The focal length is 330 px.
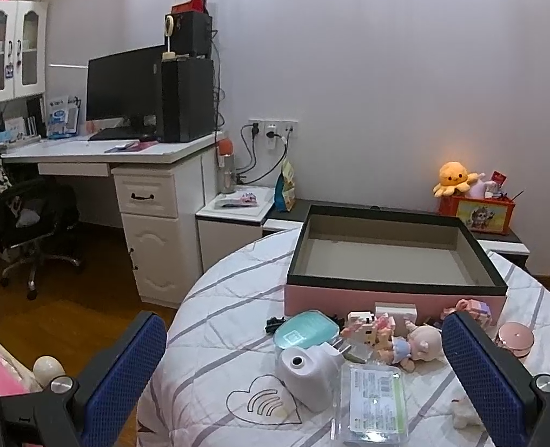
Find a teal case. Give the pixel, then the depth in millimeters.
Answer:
(303, 330), 333 millimeters

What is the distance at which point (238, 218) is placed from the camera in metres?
1.39

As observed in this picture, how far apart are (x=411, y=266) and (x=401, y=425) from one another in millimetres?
318

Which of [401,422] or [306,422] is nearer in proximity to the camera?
[401,422]

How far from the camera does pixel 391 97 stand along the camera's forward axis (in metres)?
1.40

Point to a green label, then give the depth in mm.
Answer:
(371, 407), 237 mm

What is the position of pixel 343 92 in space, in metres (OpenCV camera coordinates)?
(0.312, -0.610, 1.451)

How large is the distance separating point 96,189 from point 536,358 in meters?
2.39

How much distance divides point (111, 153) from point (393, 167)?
1.28 m

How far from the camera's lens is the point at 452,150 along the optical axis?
1.41 metres

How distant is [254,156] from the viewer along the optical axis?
5.457 ft

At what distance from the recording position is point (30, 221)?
140.6 centimetres

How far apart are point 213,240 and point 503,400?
4.730 ft

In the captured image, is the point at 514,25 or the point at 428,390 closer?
the point at 428,390

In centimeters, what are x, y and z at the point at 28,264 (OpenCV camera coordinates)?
(-151.2, 25.7, 161.5)

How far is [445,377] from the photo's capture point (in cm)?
29.1

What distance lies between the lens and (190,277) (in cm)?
143.6

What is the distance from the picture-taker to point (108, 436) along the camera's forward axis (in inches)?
2.68

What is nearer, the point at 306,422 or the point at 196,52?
the point at 306,422
